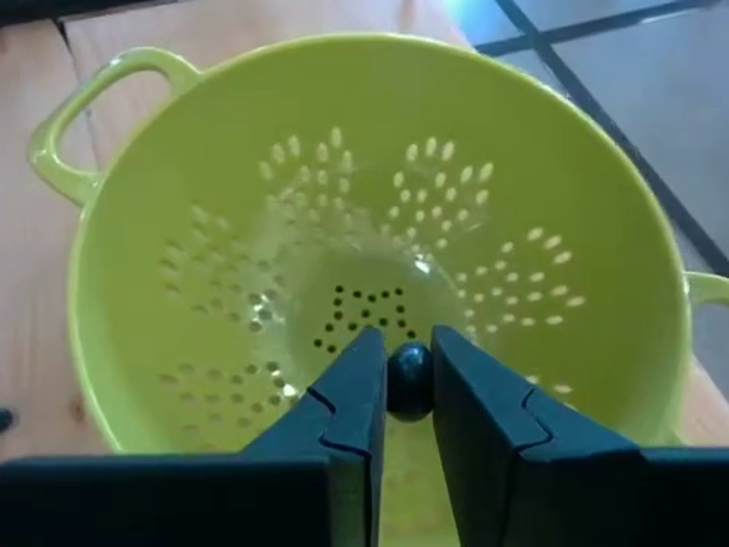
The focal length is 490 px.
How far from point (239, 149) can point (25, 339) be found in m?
0.253

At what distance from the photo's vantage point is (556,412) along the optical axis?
6.7 centimetres

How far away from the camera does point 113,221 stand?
0.125m

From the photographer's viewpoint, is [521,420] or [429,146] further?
[429,146]

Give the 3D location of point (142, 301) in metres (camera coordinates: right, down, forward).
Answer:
(-0.060, 0.008, 0.133)

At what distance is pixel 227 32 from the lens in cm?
25.1

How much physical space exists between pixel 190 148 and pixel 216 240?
0.031 m

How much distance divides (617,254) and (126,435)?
0.137 m

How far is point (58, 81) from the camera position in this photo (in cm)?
41.7

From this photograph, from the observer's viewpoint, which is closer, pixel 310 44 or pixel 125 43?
pixel 310 44

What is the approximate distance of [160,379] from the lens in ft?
0.434

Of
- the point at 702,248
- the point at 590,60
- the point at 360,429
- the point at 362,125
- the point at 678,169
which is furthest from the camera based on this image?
the point at 590,60

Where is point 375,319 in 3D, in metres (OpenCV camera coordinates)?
(0.004, 0.017, 0.182)

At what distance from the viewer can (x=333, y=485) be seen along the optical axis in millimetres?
36

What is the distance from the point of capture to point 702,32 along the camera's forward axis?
1844mm

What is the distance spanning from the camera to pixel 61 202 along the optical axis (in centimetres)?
36.5

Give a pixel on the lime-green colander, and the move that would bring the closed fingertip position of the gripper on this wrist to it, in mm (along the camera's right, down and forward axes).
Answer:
[388, 228], offset (-3, -35, 79)

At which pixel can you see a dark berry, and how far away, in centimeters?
(409, 369), 10.3 centimeters

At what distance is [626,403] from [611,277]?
39 mm
